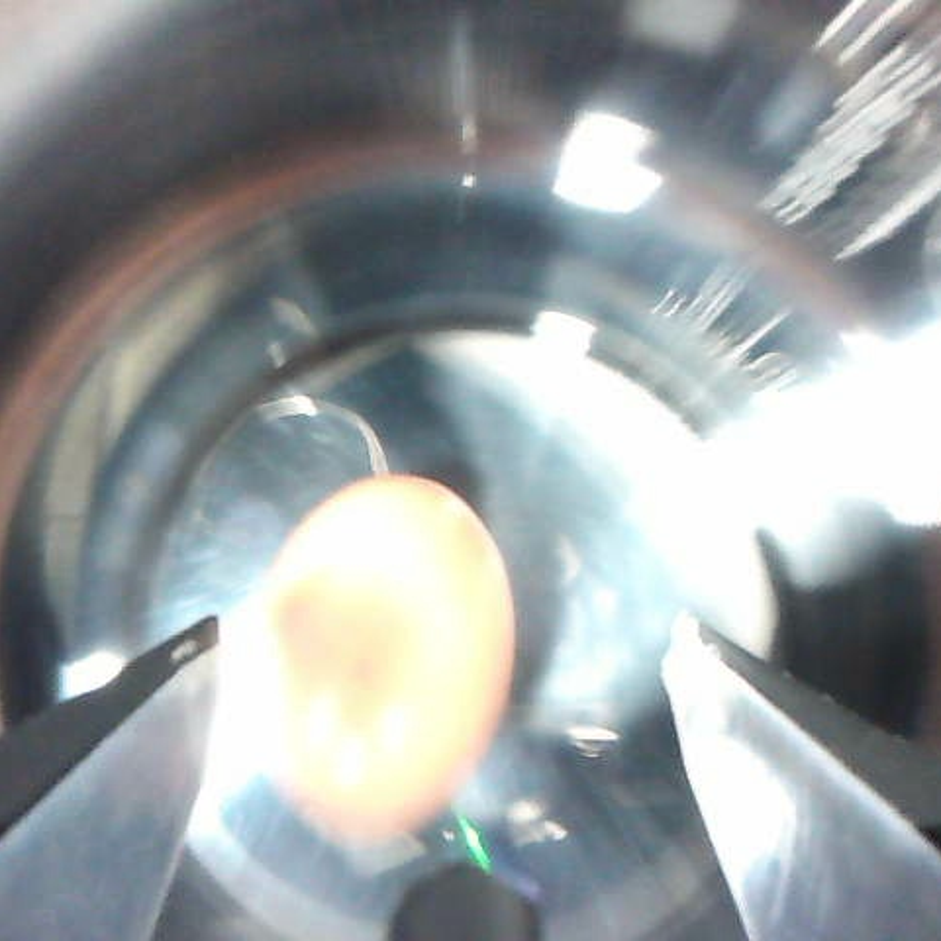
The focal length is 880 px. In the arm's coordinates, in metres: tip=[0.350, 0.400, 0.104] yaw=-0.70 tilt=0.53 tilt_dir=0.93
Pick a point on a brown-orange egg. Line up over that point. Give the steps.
Brown-orange egg: at (385, 655)
Where the gripper would land: (450, 638)
Offset right in the image ≈ -0.009 m
Offset up in the image ≈ -0.003 m
Image right, in the arm's axes = (cos(yaw), sin(yaw)) = (cos(-0.70), sin(-0.70)) = (0.765, -0.644)
Image up, in the arm's axes = (-sin(yaw), cos(yaw)) = (0.644, 0.765)
Move = offset right · image right + offset up · image up = -0.009 · (0.765, -0.644) + (-0.003) · (0.644, 0.765) = (-0.009, 0.004) m
Target = tip + move = (0.350, 0.400) + (-0.009, 0.004) = (0.341, 0.404) m
Length of the move = √((-0.009)² + 0.004²) = 0.010 m
Lined up to begin with (within 0.02 m)? 0.010 < 0.02, so yes
